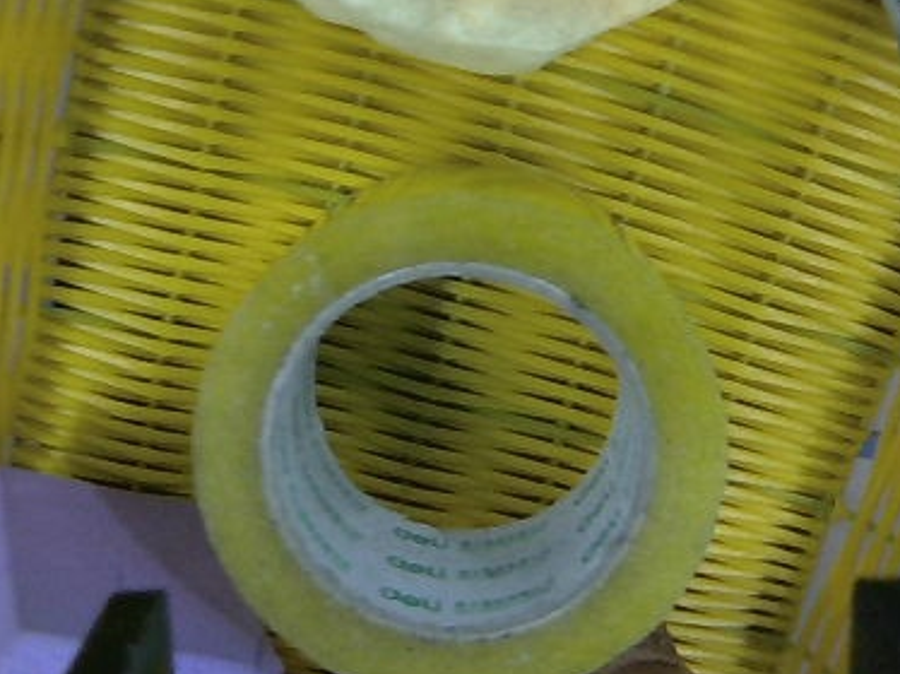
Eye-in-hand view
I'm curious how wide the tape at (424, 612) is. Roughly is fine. 11cm
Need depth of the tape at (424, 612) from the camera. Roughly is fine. 24cm
